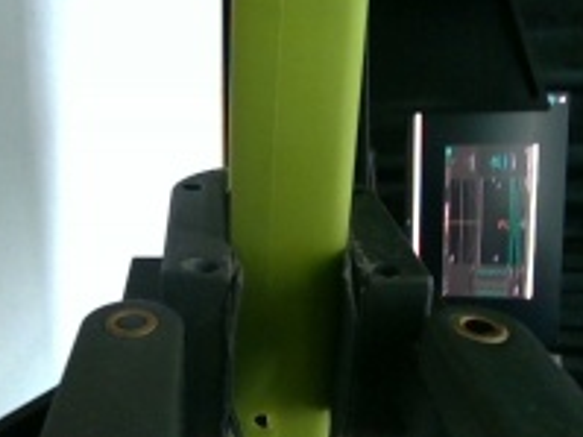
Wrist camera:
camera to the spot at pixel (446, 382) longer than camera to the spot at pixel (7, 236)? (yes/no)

no

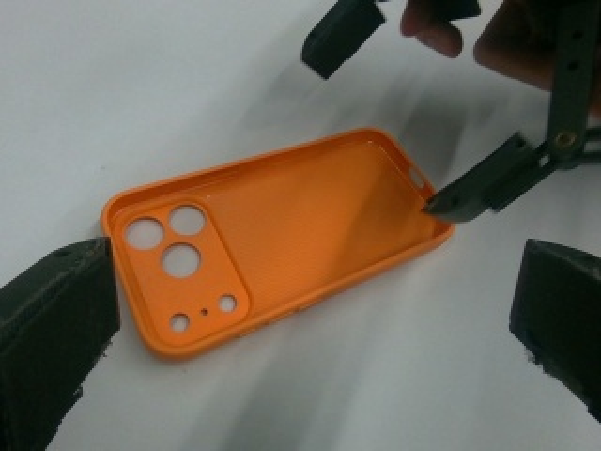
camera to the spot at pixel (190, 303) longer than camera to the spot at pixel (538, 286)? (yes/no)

yes

